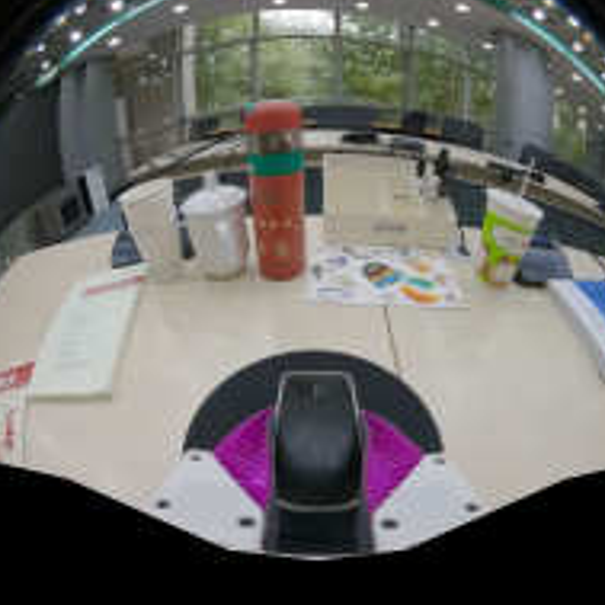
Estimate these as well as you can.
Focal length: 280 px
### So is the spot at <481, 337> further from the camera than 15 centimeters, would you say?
yes

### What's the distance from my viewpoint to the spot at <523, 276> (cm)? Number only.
34.2

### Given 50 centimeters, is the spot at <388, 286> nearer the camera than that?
yes

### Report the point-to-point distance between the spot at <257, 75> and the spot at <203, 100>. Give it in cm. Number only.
104.3

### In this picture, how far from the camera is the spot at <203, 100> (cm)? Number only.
369.5

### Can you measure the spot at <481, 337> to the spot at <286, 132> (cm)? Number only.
31.8

